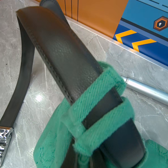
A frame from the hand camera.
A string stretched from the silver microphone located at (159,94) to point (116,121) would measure 32 centimeters.
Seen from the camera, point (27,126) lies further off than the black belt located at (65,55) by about 19 centimeters.
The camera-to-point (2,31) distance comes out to 39 centimeters.
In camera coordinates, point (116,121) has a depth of 7 centimeters.
